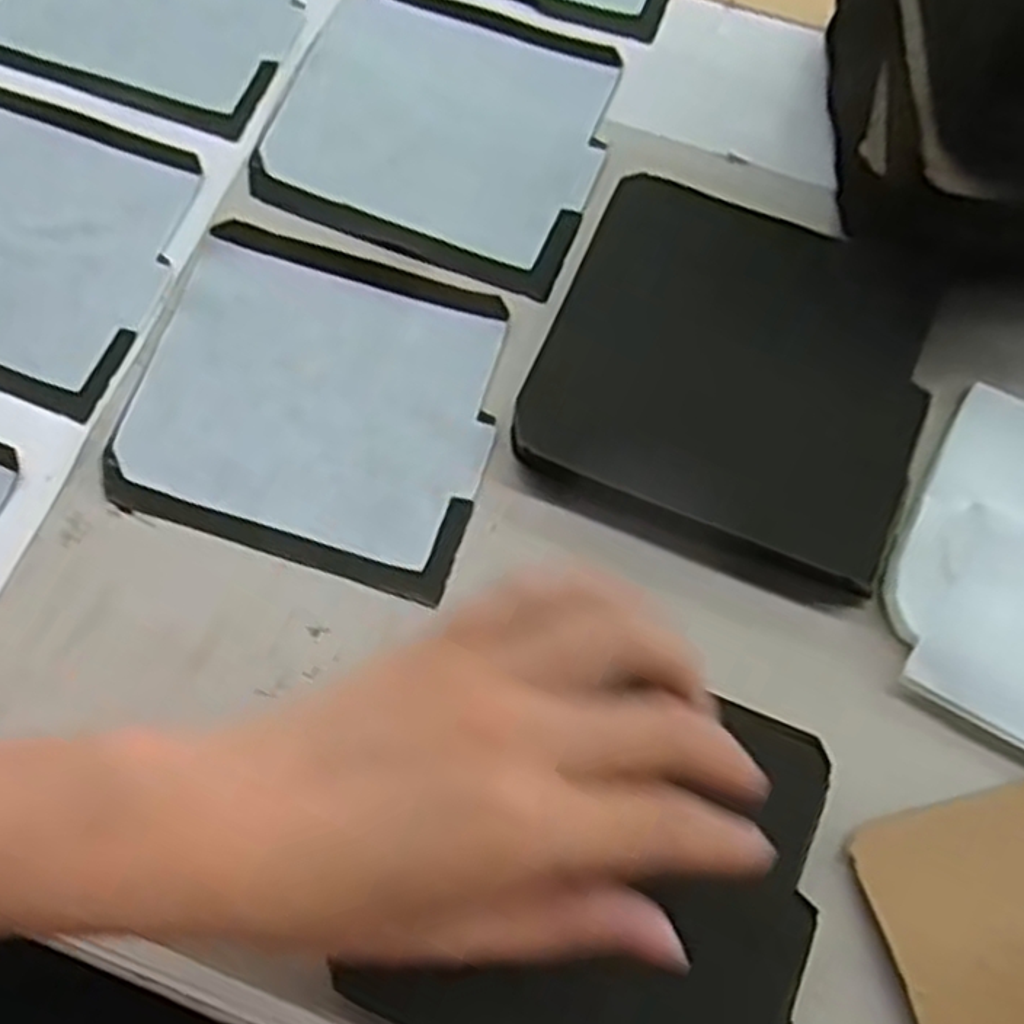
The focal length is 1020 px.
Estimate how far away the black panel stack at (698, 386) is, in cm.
38.1
